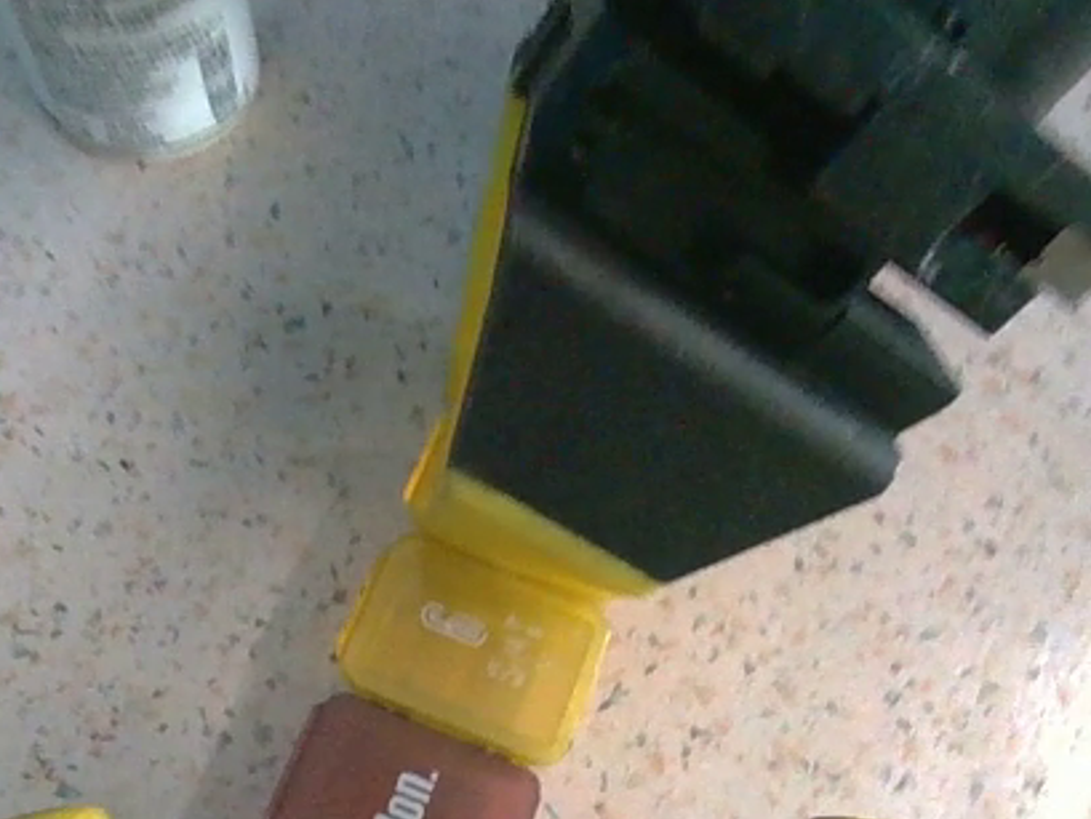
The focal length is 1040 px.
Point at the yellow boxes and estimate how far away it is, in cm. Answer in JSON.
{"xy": [476, 646], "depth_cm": 17.1}
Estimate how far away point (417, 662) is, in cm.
16.9
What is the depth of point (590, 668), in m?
0.17
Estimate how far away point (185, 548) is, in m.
0.20
